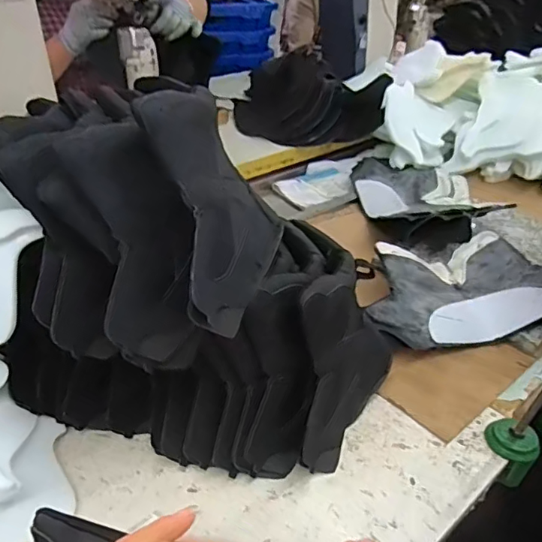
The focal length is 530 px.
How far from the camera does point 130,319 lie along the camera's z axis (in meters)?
0.492

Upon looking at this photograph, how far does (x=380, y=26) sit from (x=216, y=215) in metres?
1.371

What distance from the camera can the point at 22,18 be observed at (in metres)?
0.999

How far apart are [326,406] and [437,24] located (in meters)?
1.970

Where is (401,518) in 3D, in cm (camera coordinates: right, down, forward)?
(13.9, 26.2, 53.4)

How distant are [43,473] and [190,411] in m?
0.165

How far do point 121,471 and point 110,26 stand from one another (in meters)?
1.034

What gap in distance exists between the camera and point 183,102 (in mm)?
508

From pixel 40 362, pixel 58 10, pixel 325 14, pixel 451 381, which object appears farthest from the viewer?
pixel 325 14

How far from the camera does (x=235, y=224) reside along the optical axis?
53.4 cm

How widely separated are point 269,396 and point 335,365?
0.088 meters

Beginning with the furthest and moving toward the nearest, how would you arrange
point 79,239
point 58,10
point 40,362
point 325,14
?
point 325,14 > point 58,10 > point 40,362 > point 79,239

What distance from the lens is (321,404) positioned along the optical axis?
0.572 m

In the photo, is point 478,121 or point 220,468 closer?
point 220,468

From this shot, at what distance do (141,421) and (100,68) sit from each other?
3.248ft

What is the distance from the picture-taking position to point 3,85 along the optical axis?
1.026m

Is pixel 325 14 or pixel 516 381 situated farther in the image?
pixel 325 14

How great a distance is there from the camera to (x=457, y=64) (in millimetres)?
1355

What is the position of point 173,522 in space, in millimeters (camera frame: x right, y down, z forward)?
(-47, 122, 237)

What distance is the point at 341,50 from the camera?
1685 mm

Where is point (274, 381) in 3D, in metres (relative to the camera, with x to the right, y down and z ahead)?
(0.003, 0.122, 0.562)

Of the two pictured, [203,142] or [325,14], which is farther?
[325,14]

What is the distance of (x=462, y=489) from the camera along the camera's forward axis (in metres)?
0.575
